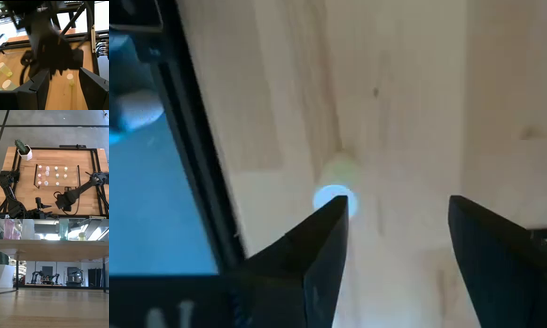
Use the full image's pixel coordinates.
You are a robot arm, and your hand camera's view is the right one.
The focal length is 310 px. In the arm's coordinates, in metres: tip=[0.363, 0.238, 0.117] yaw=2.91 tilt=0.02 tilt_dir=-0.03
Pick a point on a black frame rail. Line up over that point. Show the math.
Black frame rail: at (202, 168)
Where the gripper would land: (392, 123)
Offset right in the image: about -0.146 m
Offset up in the image: about -0.036 m
Image right, in the arm's axes = (cos(yaw), sin(yaw)) = (cos(2.91), sin(2.91)) = (-0.973, 0.230)
Image up, in the arm's axes = (-sin(yaw), cos(yaw)) = (-0.230, -0.973)
Move = offset right * image right + offset up * image up = -0.146 * (-0.973, 0.230) + (-0.036) * (-0.230, -0.973) = (0.150, 0.001) m
New position = tip + move = (0.363, 0.238) + (0.150, 0.001) = (0.513, 0.239) m
Distance to move = sqrt(0.150^2 + 0.001^2) = 0.150 m
Already lined up (within 0.02 m)? 0.150 >= 0.02, so no
